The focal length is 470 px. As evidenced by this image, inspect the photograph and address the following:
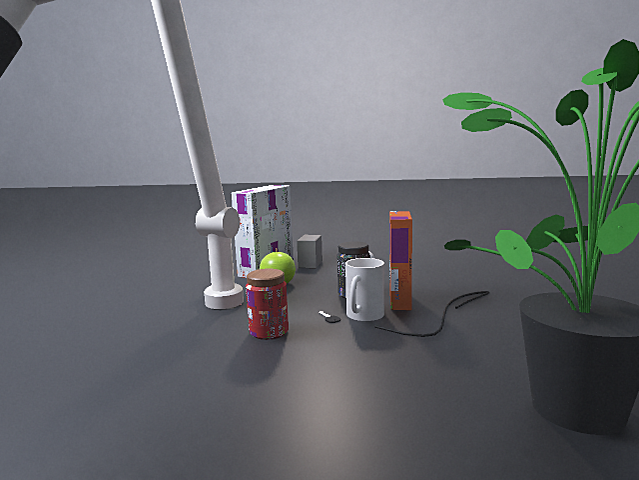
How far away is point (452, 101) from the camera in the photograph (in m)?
0.69

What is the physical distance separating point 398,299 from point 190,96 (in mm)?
538

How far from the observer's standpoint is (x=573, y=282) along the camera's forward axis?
55.3 cm

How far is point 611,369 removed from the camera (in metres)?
0.51

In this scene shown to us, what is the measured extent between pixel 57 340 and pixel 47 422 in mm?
280

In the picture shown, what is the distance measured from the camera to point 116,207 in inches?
100.53

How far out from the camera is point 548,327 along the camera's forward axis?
526 millimetres

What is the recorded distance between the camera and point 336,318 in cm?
88.1

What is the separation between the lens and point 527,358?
0.58 metres

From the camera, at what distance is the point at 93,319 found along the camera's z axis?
915 millimetres

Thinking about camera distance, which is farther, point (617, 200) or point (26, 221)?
point (26, 221)

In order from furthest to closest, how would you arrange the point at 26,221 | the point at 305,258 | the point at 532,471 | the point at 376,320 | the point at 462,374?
the point at 26,221 > the point at 305,258 > the point at 376,320 > the point at 462,374 > the point at 532,471

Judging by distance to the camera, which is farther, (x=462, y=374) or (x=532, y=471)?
(x=462, y=374)

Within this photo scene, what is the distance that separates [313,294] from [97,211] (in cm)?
184.0

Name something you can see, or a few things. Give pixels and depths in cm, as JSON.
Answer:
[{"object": "mug", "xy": [364, 289], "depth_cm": 86.1}, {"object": "jar", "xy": [267, 304], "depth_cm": 78.3}, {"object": "block", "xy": [310, 251], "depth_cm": 121.8}]

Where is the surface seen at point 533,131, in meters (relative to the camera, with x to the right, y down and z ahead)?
(0.231, -0.117, 0.526)

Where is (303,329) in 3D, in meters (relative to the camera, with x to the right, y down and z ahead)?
(-0.030, 0.160, 0.842)

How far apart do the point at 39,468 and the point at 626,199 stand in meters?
2.35
